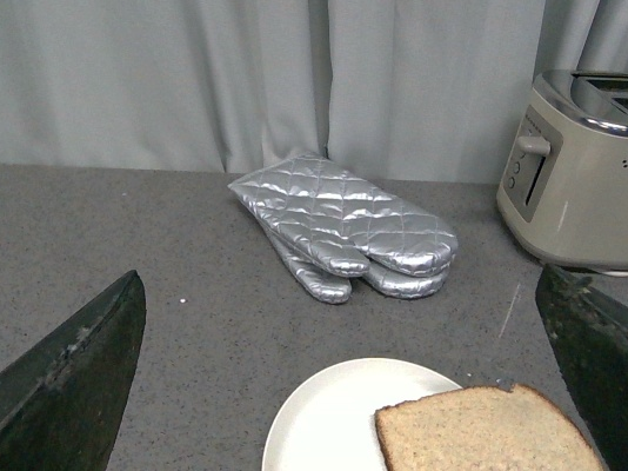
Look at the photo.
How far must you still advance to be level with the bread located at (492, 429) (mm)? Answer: 144
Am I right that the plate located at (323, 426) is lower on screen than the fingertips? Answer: yes
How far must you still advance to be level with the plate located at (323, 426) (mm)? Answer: 152
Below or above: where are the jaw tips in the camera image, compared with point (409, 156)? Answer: below
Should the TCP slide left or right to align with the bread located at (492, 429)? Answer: right
